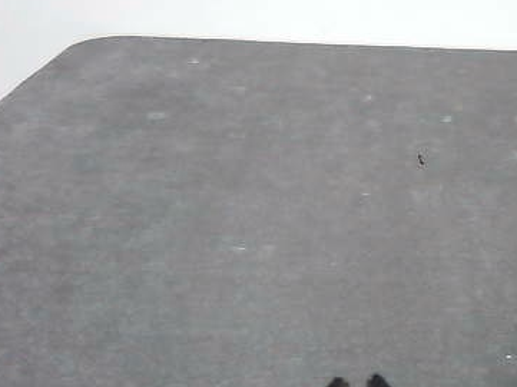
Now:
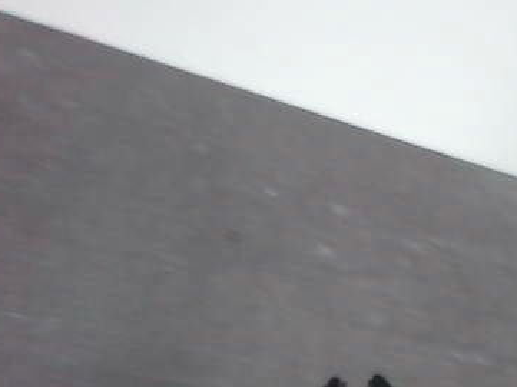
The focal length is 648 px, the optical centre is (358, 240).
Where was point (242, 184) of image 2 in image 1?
[416, 117]
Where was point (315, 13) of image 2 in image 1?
out of view
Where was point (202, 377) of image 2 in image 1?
[427, 275]
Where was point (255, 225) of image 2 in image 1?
[440, 146]
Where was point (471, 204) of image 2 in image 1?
out of view
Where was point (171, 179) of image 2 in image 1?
[346, 126]
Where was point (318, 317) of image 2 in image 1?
out of view
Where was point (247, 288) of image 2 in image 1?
[448, 197]
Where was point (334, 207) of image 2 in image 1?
out of view
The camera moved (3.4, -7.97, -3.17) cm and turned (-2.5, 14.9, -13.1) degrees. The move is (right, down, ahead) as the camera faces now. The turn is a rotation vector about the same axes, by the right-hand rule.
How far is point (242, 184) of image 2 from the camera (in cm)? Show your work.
Match in image 1: (416, 117)
Lens distortion: small
Corrected for the turn = (416, 117) rotated by (2.5, -14.9, 13.1) degrees = (278, 84)
Parallax in y = 84 - 184 = -100 px
Pixels from centre = 84 - 240 = -156 px
Depth = (focal length * move down - pixels from centre * move ahead) / parallax = (648 * (-7.97) - (-156) * (-3.17)) / (-100) = (-5164.56 - 494.52) / (-100) = -5659.08 / (-100) = 56.6 cm
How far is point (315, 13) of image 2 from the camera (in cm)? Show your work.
Match in image 1: out of view, so can't triangulate
Depth by eye: about 68.0 cm
